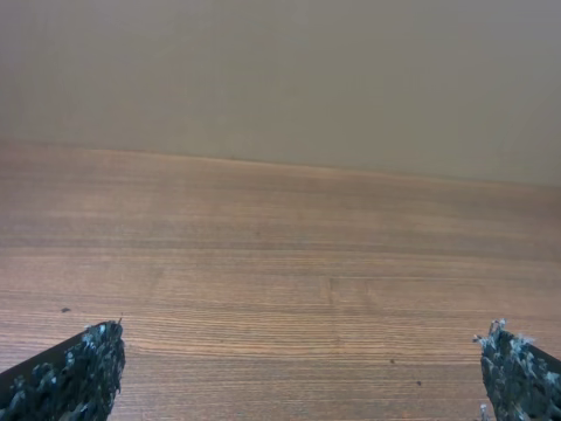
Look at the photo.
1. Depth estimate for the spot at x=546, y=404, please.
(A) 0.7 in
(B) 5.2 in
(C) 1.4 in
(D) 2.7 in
D
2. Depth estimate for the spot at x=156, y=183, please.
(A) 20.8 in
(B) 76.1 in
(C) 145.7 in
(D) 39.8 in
A
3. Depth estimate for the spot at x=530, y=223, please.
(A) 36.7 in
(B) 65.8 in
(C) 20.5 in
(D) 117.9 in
C
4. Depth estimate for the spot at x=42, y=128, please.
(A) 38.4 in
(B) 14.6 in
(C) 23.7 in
C
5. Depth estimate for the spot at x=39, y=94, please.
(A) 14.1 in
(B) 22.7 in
B
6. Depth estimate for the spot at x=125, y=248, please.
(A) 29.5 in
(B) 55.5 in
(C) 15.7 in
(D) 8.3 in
C
